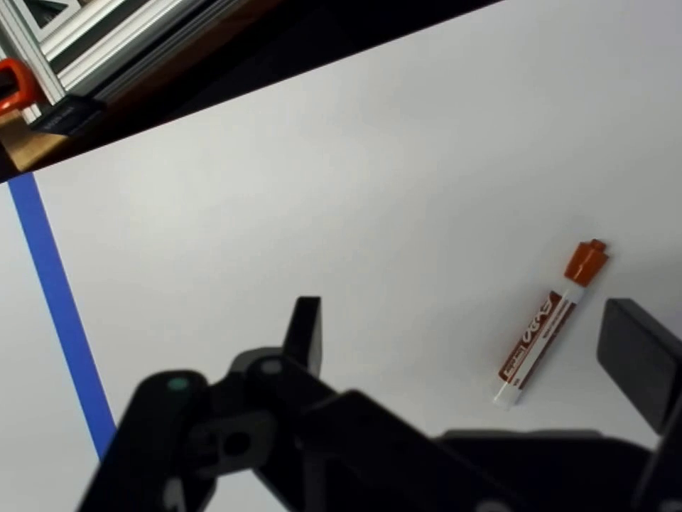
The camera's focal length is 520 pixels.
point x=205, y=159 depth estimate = 14.6 inches
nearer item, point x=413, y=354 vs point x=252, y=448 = Point x=252, y=448
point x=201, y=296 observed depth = 15.2 inches
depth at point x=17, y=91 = 15.4 inches
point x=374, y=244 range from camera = 13.8 inches
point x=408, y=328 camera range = 13.9 inches
